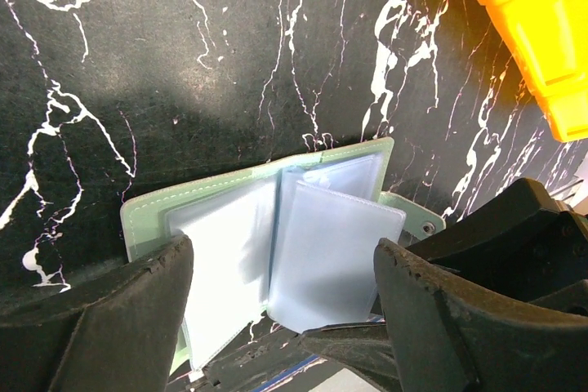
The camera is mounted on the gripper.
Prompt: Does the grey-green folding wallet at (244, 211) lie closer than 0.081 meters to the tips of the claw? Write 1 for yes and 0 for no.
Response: 1

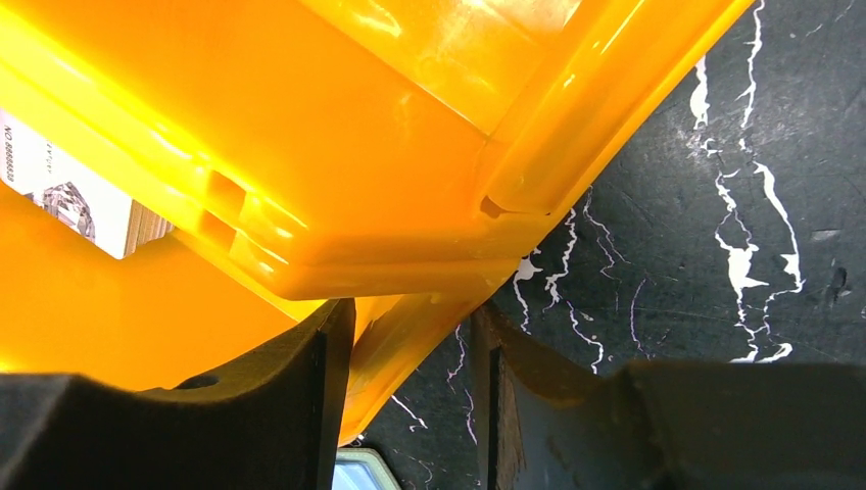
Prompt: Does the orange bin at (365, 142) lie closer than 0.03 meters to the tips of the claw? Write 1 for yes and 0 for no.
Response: 0

